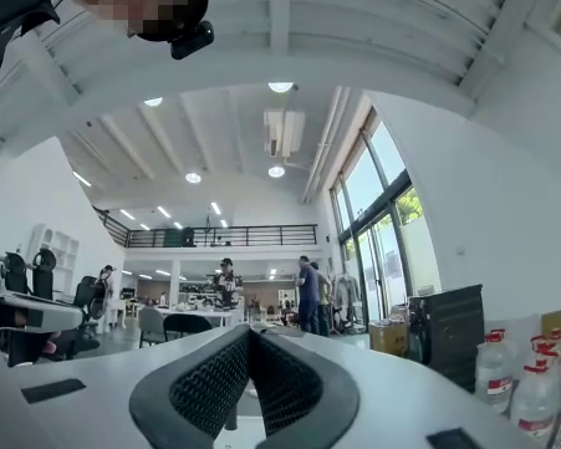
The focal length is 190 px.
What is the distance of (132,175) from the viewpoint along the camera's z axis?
6.168m

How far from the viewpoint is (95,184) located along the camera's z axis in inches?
231.08

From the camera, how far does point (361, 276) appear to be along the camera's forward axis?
4305mm

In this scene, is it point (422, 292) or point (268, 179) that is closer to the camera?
point (422, 292)

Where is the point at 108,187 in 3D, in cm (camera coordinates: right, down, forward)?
(-759.4, -181.1, 633.0)

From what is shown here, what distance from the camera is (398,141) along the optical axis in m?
2.622

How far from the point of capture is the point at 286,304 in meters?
7.538

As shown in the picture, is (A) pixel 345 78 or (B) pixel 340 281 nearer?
(A) pixel 345 78

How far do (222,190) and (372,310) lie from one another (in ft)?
20.435

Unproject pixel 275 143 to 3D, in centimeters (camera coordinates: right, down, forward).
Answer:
(-9.2, -205.3, 460.8)

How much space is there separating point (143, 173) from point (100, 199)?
2766mm

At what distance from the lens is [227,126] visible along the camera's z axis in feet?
17.177

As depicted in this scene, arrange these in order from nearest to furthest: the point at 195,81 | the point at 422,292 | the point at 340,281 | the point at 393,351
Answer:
the point at 195,81 → the point at 422,292 → the point at 393,351 → the point at 340,281

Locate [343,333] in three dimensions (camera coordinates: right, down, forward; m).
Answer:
(1.534, 2.504, 3.951)

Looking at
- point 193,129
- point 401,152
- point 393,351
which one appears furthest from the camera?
point 193,129

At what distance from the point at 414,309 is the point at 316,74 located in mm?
1995

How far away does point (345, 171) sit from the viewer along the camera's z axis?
5235 millimetres

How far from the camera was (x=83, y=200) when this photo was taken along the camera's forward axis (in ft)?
8.986

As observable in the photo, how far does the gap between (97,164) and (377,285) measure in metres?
9.646

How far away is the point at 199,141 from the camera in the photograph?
538.7cm

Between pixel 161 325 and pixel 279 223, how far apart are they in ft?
18.456

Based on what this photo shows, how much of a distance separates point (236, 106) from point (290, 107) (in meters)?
1.414

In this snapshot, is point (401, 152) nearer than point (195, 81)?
No
